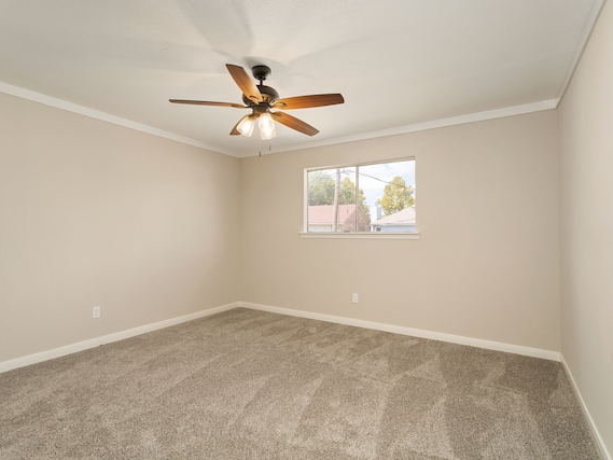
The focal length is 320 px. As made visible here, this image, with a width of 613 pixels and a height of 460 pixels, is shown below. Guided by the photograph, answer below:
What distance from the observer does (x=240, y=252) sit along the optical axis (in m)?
5.06

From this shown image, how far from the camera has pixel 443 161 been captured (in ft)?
11.6

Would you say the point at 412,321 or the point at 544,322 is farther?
the point at 412,321

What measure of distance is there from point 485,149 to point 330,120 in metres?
1.62

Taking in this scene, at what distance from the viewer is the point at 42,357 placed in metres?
2.83

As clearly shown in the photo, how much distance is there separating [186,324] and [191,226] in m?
1.28

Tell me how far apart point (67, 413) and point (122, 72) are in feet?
8.03

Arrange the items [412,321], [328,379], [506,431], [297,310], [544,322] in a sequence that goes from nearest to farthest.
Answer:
[506,431], [328,379], [544,322], [412,321], [297,310]

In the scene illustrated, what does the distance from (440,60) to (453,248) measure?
192cm

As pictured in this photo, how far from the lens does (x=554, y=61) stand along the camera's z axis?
2.37 metres

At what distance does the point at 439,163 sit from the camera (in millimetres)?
3565

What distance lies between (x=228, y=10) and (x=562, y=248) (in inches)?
125

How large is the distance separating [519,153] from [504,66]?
1055 millimetres

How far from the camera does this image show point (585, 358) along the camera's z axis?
82.6 inches

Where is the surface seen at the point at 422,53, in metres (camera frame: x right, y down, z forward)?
(0.80, -1.22, 2.24)

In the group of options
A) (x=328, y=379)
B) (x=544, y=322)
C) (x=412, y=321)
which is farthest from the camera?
(x=412, y=321)

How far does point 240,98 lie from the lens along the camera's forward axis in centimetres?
298

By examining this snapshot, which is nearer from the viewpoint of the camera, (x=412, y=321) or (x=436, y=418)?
(x=436, y=418)

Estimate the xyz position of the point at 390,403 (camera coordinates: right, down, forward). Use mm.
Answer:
(571, 1187, 2211)

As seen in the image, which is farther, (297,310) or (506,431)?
(297,310)

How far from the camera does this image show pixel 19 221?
2719 millimetres

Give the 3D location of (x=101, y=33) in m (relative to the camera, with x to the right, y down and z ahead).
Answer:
(-1.29, -1.23, 1.97)

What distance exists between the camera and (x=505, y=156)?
3229 mm
